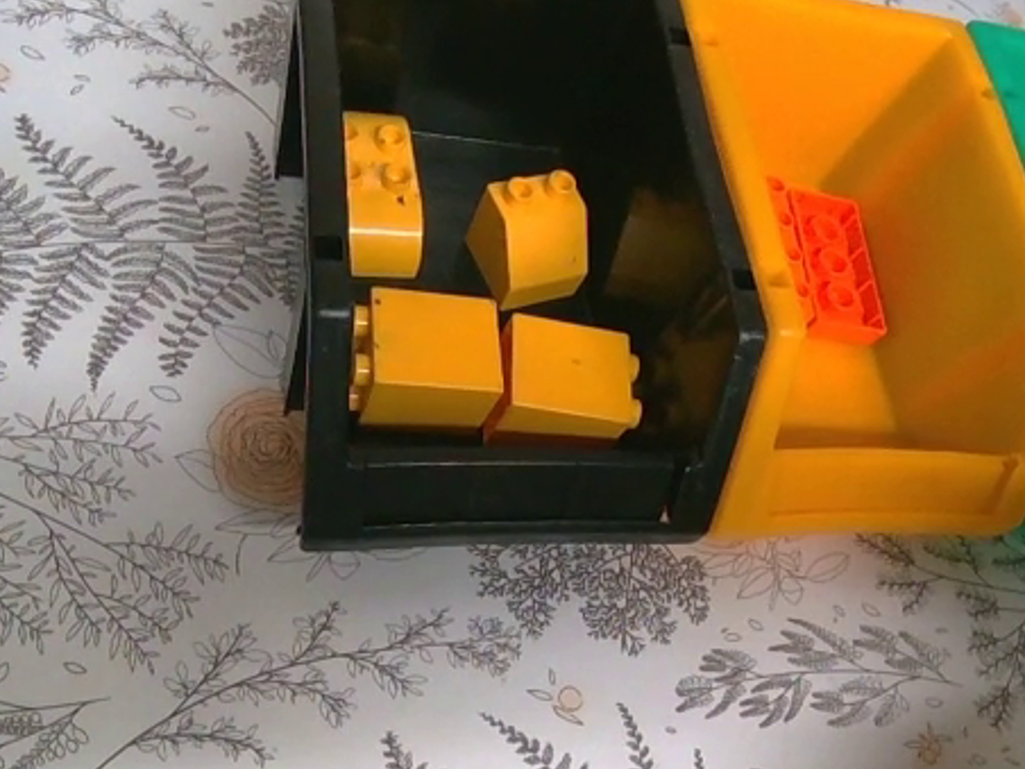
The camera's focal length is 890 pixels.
1. If the yellow-orange lego at pixel (529, 225) were shoved straight away from the red-orange lego at pixel (822, 230), which way would it slide in the camera's view, left or right?
Left.
2. Scanning the image like a line of English text, which would you come to first, the red-orange lego at pixel (822, 230) or the yellow-orange lego at pixel (529, 225)?
The yellow-orange lego.
3. Which is nearer to bumping into the bottom border of the picture: the yellow brick at pixel (429, 359) or the yellow-orange lego at pixel (529, 225)?
The yellow brick.
